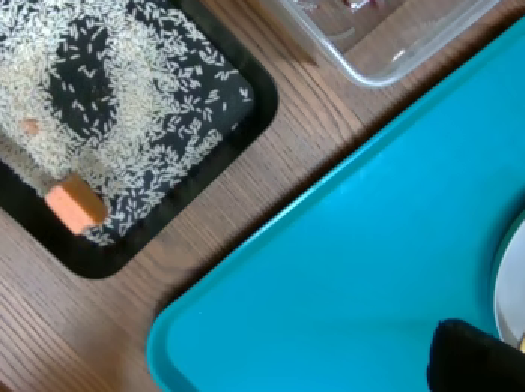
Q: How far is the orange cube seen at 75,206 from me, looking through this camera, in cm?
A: Depth: 32.2 cm.
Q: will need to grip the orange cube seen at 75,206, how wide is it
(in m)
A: My estimate is 0.036 m.
